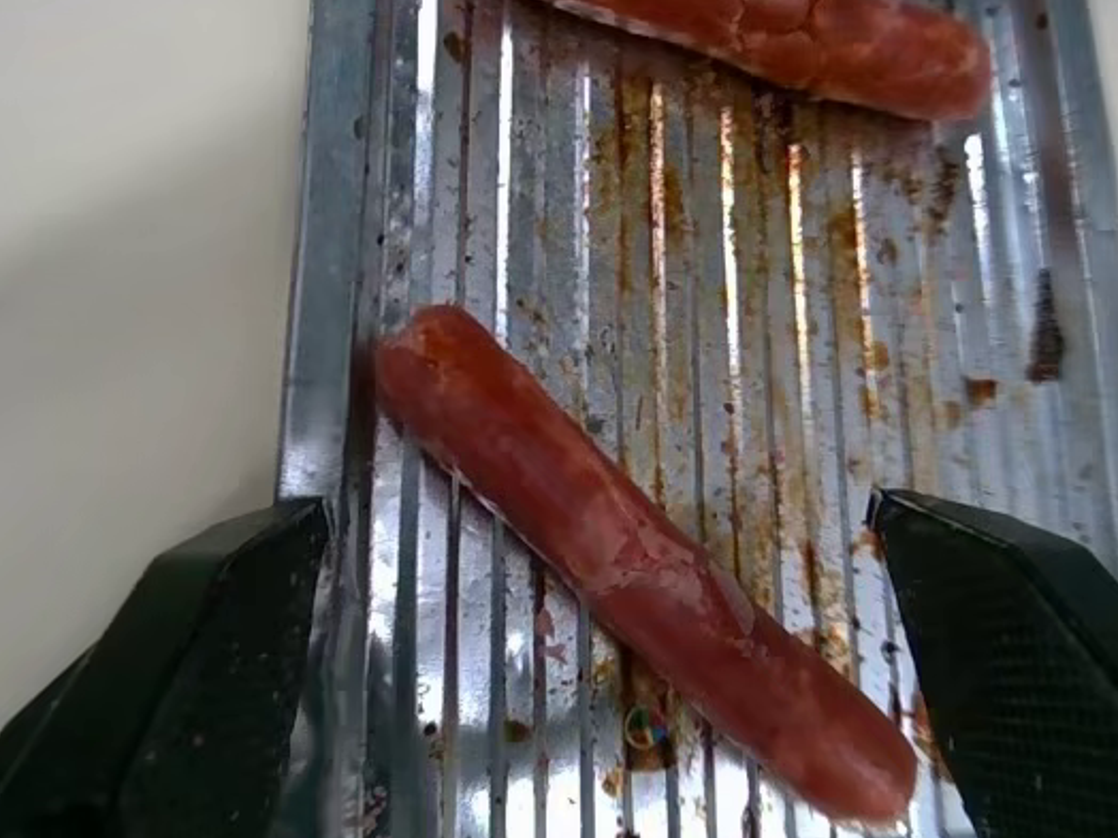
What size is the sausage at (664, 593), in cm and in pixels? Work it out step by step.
Real size ≈ 10.1 cm
Endpoints: (396, 333), (898, 820)
Size in pixels = √((898 - 396)² + (820 - 333)²) = 699 px
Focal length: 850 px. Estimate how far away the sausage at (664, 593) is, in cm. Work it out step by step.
Distance = focal length × real size / size in pixels = 850 × 10.1 / 699 = 12.3 cm
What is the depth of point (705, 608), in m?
0.12
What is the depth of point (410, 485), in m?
0.12
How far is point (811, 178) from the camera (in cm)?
15.4
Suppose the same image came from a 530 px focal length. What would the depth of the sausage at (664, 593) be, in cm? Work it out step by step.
Distance = focal length × real size / size in pixels = 530 × 10.1 / 699 = 7.7 cm
